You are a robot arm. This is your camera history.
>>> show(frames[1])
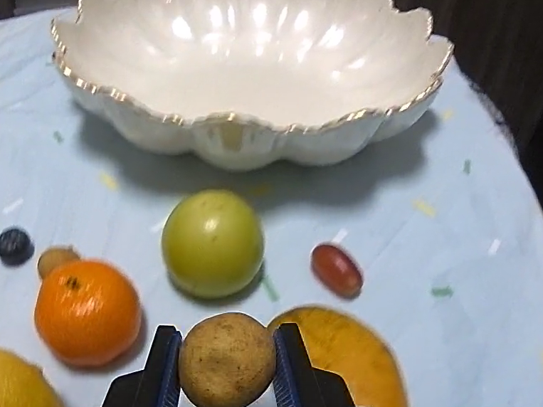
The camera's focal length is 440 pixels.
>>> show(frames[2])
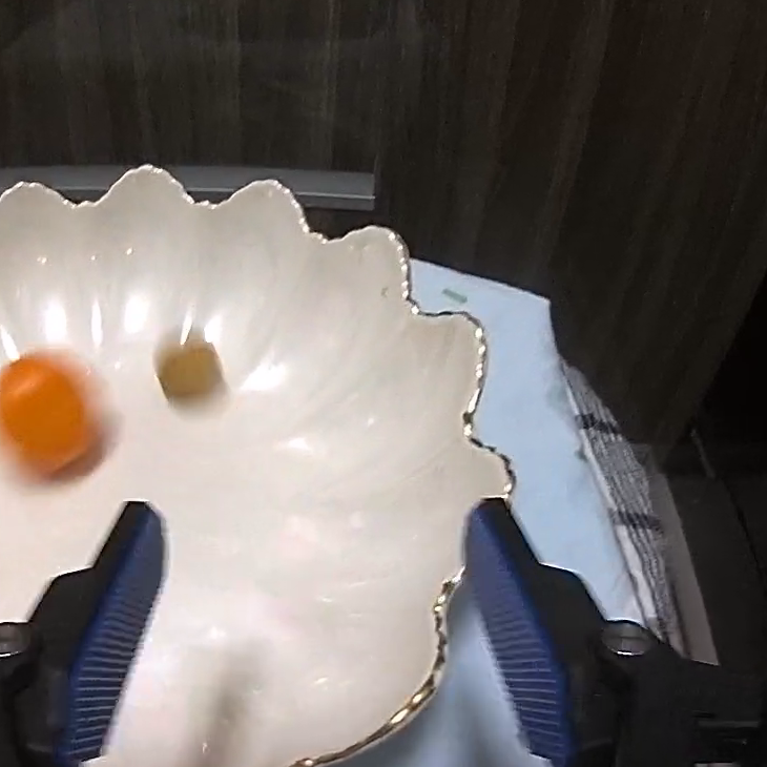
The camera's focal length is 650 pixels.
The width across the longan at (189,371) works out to 1 in.
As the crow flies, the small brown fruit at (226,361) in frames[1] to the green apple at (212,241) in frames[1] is 4 in.
